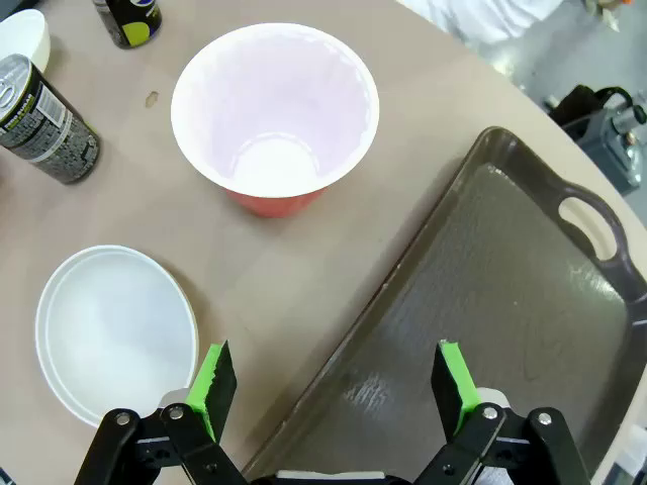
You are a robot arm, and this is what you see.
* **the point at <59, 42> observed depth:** 25.5 centimeters
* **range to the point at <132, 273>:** 23.7 centimeters
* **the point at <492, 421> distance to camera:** 8.6 centimeters
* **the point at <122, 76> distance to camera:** 25.8 centimeters
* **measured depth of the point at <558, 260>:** 28.1 centimeters
